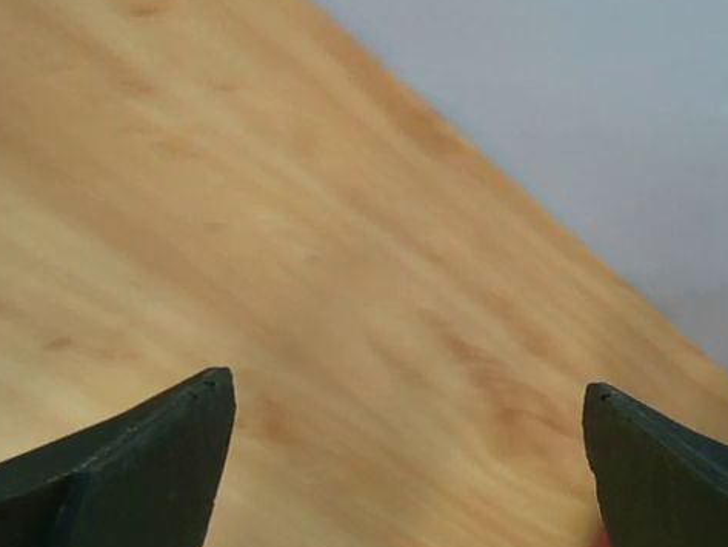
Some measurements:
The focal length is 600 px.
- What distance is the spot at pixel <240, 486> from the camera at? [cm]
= 31.9
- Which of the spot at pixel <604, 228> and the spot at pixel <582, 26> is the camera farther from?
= spot at pixel <604, 228>
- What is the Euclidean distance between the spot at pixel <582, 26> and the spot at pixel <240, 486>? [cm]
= 30.9
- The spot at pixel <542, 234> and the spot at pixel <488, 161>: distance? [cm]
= 6.8
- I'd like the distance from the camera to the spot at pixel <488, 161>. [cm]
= 43.9
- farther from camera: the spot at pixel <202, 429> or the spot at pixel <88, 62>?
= spot at pixel <88, 62>
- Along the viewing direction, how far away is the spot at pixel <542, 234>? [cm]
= 44.2
